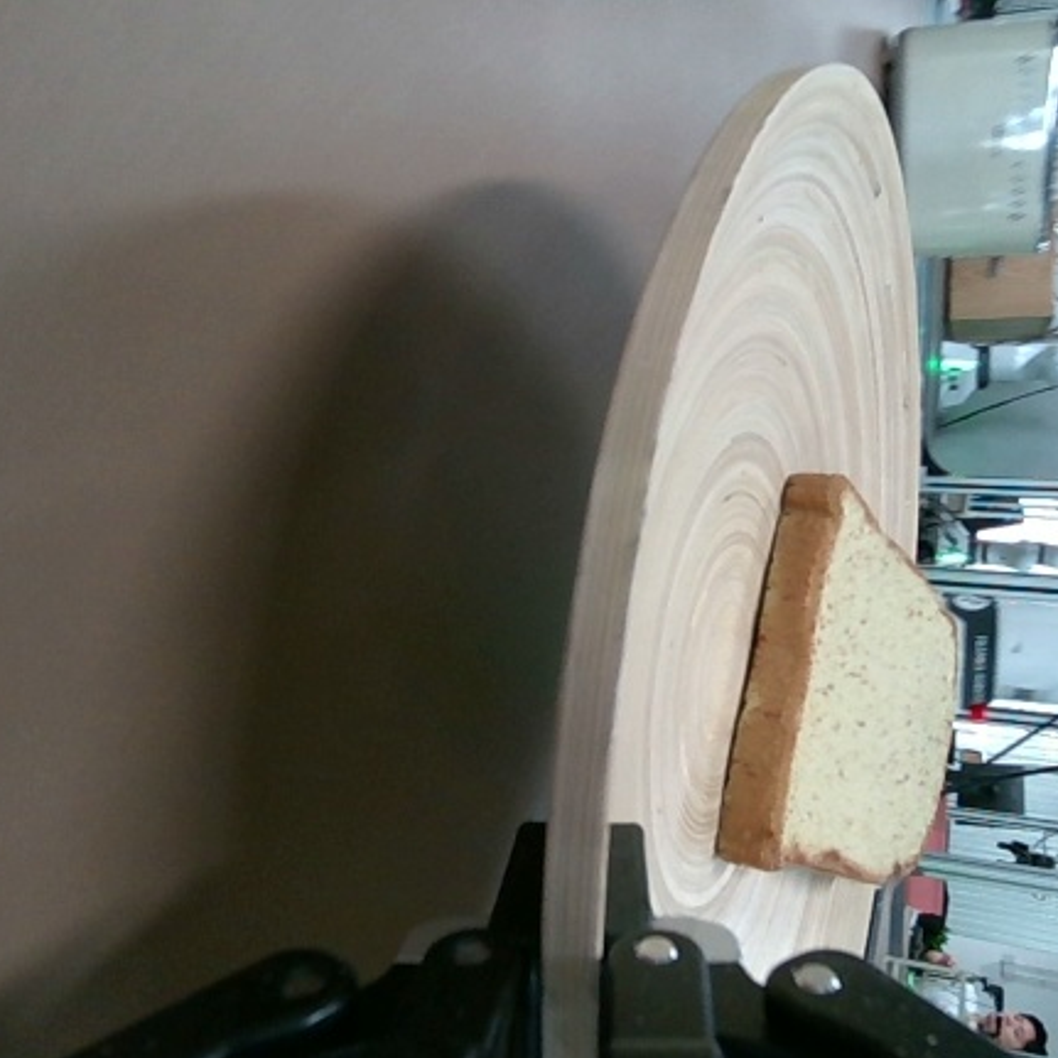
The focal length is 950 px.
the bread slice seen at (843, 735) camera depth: 29 cm
